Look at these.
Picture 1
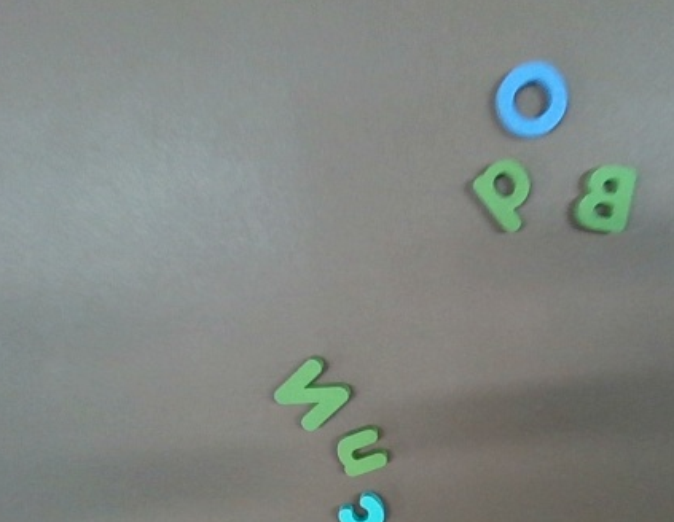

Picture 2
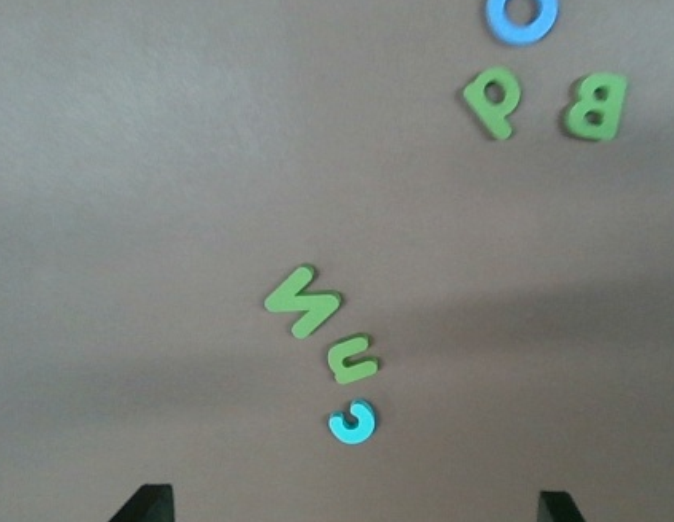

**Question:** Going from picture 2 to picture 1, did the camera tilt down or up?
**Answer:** up

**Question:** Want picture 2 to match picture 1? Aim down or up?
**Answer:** up

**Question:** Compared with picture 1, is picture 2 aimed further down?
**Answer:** yes

